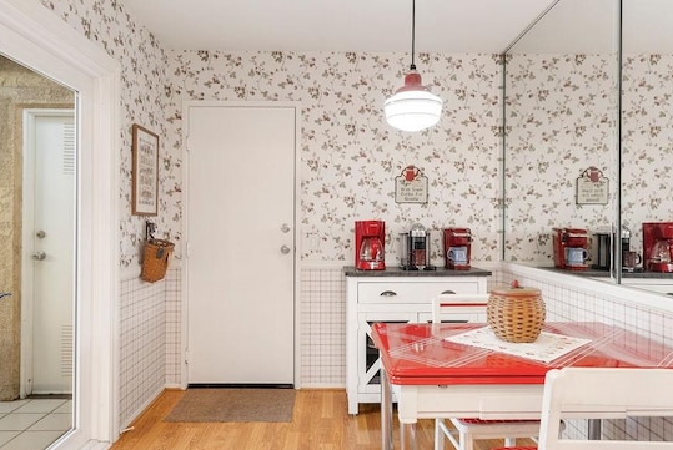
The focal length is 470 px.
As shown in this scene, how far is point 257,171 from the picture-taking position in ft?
11.5

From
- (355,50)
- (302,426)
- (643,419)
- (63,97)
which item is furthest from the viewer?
(355,50)

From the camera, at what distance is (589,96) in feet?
7.81

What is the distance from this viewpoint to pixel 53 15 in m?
2.07

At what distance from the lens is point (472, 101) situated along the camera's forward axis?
3552 millimetres

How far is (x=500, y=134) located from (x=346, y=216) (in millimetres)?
1314

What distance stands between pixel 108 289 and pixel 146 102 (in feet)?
4.21

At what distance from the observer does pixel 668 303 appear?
1768 mm

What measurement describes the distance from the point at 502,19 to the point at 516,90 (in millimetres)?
539

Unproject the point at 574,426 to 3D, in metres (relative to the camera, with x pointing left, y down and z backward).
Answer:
(-1.25, 1.06, -2.51)

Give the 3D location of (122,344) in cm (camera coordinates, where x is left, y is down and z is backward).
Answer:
(125, 70, -278)

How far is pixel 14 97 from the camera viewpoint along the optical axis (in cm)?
197

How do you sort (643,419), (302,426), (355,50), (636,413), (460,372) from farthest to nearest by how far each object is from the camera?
(355,50) > (302,426) > (643,419) > (460,372) > (636,413)

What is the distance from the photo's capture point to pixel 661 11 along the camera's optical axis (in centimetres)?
189

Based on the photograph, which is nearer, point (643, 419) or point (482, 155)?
point (643, 419)

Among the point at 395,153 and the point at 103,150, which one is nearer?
the point at 103,150

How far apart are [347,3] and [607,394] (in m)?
2.43

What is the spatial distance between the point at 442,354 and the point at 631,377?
556 mm

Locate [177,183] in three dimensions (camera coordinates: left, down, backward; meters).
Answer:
(1.17, -0.30, -3.50)

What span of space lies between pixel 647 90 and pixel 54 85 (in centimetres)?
264

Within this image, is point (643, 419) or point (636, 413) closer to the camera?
point (636, 413)

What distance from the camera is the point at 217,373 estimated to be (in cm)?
352

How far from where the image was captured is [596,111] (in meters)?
2.33
